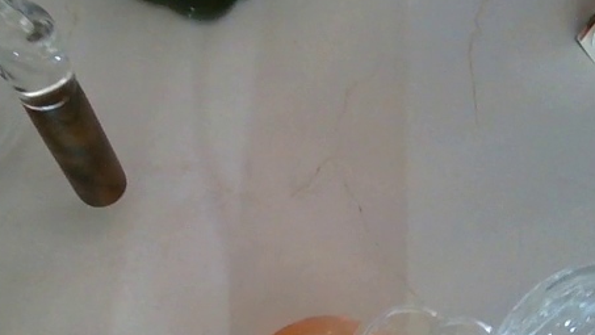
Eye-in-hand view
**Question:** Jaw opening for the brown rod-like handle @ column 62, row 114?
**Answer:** 2.0 cm

